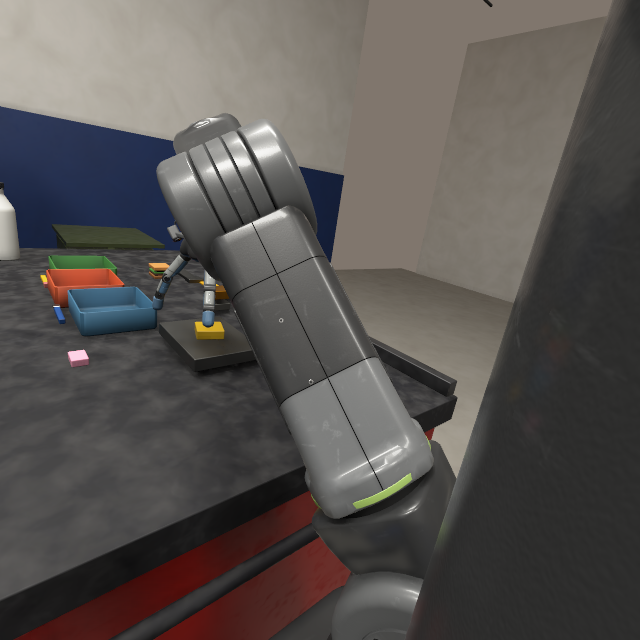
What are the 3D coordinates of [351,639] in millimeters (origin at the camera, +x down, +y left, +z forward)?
(201, -20, 234)

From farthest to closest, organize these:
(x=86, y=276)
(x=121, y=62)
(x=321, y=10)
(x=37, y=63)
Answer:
(x=321, y=10)
(x=121, y=62)
(x=37, y=63)
(x=86, y=276)

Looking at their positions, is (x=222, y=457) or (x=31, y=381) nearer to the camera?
(x=222, y=457)

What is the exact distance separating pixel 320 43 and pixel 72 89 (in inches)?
112.11

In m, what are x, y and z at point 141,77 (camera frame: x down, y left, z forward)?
(-2.284, 1.682, 3.517)

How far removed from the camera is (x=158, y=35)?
11.451 ft

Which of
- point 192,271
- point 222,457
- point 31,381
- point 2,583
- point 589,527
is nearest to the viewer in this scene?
point 589,527

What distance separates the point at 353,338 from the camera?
0.25 m

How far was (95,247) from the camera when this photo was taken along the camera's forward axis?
2.38 meters

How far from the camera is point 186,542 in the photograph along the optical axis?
386 mm

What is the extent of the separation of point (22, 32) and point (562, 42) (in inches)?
256.64

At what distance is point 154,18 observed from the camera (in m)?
3.43

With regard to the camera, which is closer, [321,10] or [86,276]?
[86,276]

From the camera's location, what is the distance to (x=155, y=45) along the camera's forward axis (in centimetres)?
350.2

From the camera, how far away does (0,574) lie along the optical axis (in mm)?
300

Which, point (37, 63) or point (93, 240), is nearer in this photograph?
point (93, 240)

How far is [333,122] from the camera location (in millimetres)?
5014

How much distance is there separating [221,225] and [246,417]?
1.170 ft

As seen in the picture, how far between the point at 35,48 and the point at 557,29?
649.5 centimetres

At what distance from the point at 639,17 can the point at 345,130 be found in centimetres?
579.2

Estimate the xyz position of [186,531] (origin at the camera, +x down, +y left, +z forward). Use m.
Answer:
(0.216, 0.136, 0.381)

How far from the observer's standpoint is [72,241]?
214.6 centimetres

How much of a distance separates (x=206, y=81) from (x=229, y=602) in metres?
4.55
